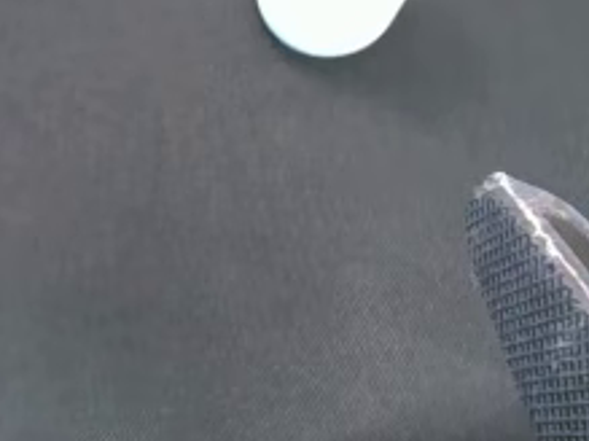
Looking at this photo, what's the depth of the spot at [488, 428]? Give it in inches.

around 14.2 in

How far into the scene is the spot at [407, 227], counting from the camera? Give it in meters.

around 0.394 m

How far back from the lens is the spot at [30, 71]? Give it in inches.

around 15.1 in

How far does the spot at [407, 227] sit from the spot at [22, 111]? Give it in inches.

around 6.8 in

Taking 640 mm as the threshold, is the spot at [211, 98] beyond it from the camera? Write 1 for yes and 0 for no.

0

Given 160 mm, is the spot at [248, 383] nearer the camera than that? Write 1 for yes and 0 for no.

0

